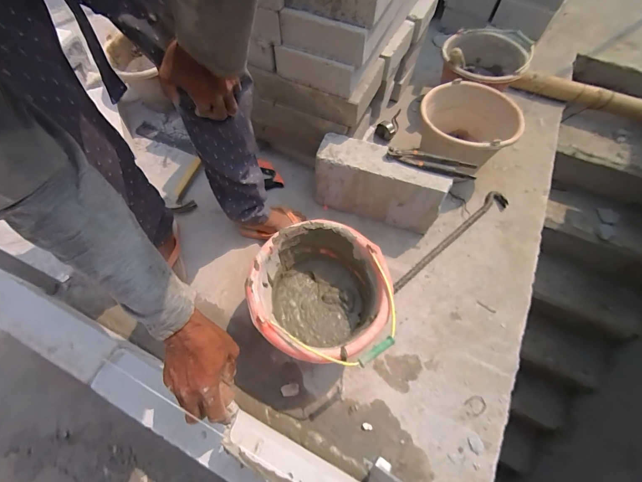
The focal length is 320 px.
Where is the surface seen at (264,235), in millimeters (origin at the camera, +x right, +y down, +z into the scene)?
(-159, -14, 909)

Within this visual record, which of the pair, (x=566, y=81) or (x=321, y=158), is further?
(x=566, y=81)

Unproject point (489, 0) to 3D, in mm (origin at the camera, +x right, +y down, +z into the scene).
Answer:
(691, -986, 1292)

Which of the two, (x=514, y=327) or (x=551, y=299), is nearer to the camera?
(x=514, y=327)

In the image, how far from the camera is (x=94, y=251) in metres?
0.35

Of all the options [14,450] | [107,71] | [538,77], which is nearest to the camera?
[107,71]

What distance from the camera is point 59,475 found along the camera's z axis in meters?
0.67

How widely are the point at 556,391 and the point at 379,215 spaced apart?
167.5cm

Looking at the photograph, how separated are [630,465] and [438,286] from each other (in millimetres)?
1443

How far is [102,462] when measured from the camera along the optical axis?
2.214 ft

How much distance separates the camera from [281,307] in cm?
75.7

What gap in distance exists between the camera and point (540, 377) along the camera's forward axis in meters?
1.83

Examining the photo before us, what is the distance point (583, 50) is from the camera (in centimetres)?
144.0

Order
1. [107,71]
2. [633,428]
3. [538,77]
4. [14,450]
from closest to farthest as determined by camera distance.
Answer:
1. [107,71]
2. [14,450]
3. [538,77]
4. [633,428]

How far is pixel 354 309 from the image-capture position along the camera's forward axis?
0.75 metres

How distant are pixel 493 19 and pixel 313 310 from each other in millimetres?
1424

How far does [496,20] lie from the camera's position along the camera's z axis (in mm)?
1306

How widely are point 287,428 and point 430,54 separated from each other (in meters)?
1.63

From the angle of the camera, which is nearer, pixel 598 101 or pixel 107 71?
pixel 107 71

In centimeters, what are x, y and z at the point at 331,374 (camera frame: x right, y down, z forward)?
(2.6, 31.2, 75.0)

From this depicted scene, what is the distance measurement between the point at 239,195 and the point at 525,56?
1.09 metres

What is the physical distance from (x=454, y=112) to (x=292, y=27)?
65.8cm

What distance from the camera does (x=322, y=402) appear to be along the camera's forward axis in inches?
28.51
